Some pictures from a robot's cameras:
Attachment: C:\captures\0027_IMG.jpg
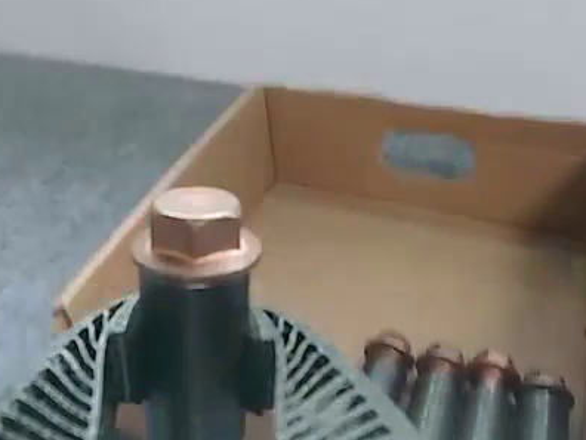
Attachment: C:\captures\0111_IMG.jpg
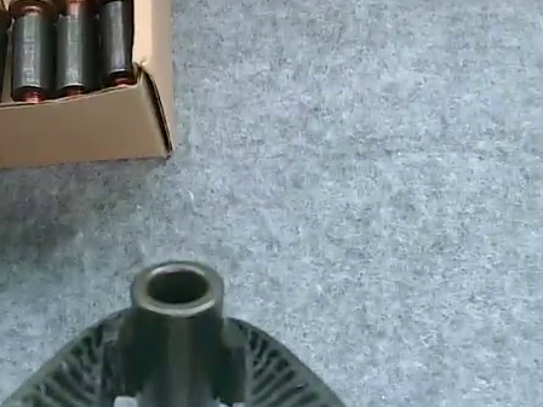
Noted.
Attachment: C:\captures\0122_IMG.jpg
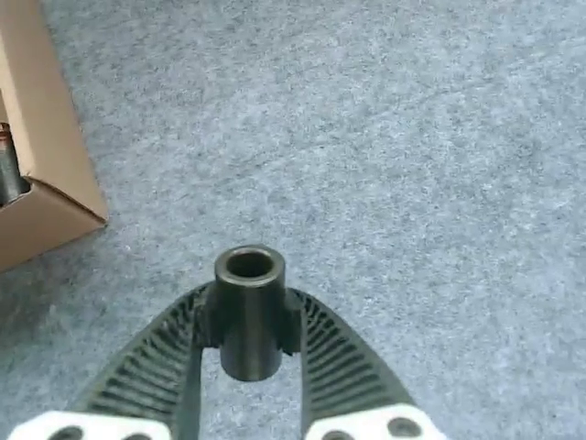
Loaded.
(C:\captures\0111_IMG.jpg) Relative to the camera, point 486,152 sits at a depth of 23.2 centimeters.
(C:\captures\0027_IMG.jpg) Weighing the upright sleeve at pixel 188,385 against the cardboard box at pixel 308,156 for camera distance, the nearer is the upright sleeve.
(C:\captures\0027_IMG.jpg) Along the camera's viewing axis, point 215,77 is 51.6 centimeters out.
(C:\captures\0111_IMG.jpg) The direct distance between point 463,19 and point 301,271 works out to 13.7 centimeters.
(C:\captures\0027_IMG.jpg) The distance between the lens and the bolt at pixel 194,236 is 10.4 centimeters.
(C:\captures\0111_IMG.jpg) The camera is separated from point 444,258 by 21.6 centimeters.
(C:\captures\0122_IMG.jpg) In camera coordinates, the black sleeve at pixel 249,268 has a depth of 11.8 centimeters.
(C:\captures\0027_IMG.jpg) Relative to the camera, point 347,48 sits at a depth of 45.6 centimeters.
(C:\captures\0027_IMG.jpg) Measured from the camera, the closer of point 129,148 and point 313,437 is point 313,437.
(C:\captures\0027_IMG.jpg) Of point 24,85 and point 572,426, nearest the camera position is point 572,426.
